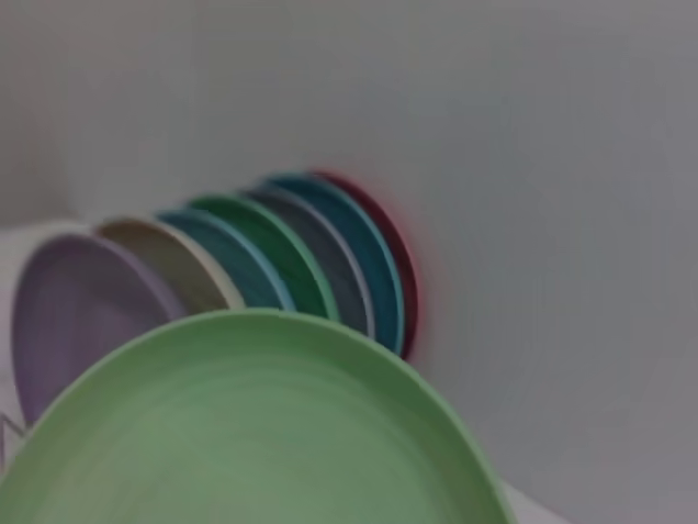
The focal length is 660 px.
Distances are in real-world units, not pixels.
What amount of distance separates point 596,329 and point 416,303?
0.13 m

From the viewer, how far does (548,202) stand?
1.435 ft

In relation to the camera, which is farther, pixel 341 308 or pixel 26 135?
pixel 26 135

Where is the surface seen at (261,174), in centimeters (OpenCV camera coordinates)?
(-7.9, -8.0, 60.7)

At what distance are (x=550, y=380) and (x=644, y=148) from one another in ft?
0.57

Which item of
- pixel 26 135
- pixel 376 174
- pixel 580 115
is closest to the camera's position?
pixel 580 115

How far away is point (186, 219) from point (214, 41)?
238mm

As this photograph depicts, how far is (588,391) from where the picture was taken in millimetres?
455

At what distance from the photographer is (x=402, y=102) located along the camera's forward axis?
1.597ft

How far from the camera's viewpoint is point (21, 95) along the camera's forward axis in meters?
0.79

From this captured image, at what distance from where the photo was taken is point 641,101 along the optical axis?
1.254 feet

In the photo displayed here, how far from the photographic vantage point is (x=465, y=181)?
473 millimetres

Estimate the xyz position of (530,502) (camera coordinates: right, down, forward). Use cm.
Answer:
(13.7, 18.1, 50.2)

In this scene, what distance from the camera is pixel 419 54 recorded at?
0.47m

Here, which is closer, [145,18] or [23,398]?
[23,398]

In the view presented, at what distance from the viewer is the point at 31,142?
81.4 centimetres

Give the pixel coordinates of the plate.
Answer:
(250, 427)

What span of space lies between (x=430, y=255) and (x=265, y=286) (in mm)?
159
